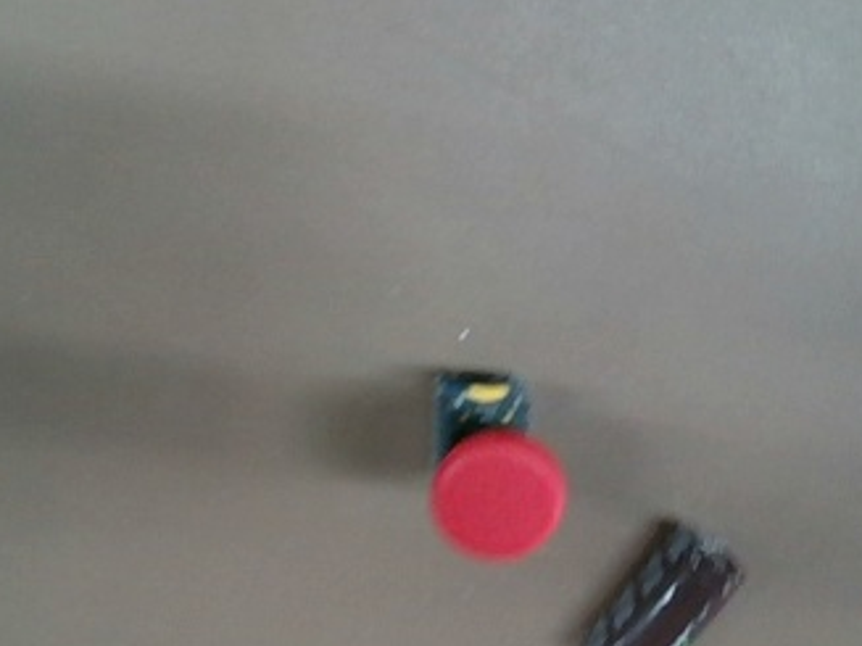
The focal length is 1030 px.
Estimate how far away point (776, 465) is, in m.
0.371
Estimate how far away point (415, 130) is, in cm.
33.0
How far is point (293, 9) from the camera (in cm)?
31.8
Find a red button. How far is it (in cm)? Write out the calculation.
Position in the image: (499, 486)
Opposite edges: (452, 542), (545, 449)
Span in the image = √((545 - 452)² + (542 - 449)²) = 132 px
Actual span ≈ 3.8 cm
Depth = focal length × actual span / span in the image = 1030 × 3.8 / 132 = 29.7 cm
